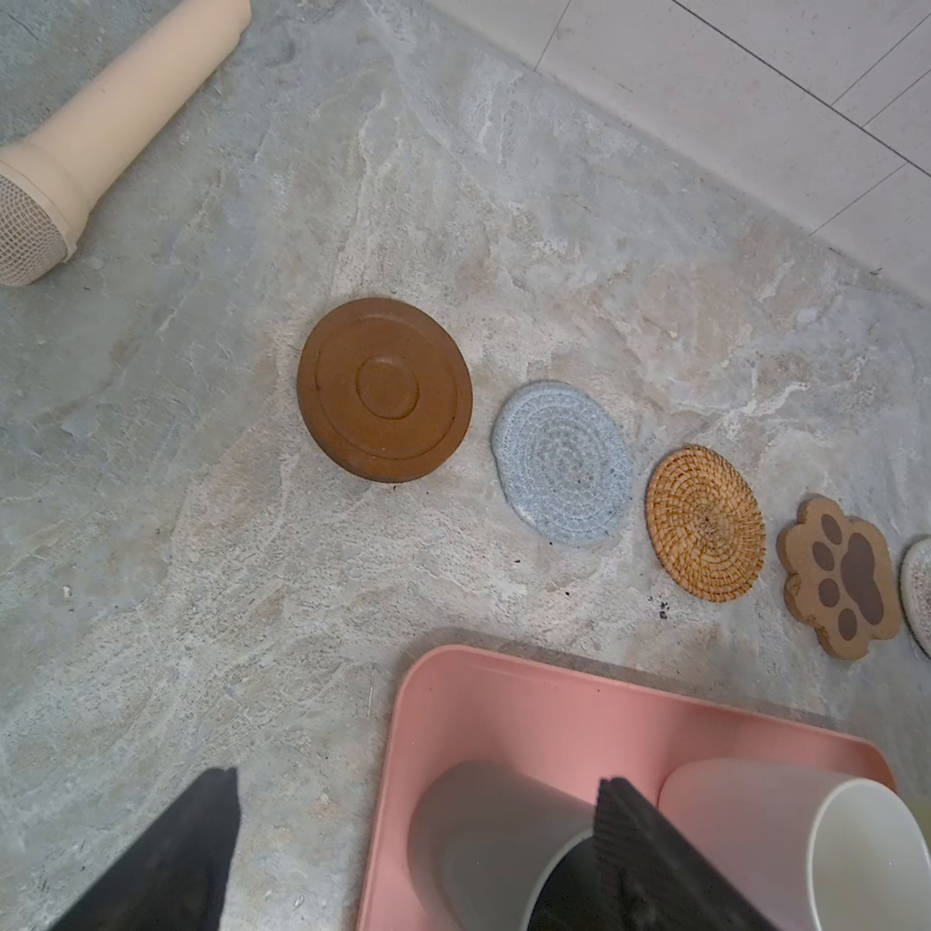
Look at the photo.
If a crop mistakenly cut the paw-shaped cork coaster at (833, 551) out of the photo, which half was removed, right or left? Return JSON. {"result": "right"}
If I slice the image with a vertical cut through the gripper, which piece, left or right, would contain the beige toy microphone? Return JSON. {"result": "left"}
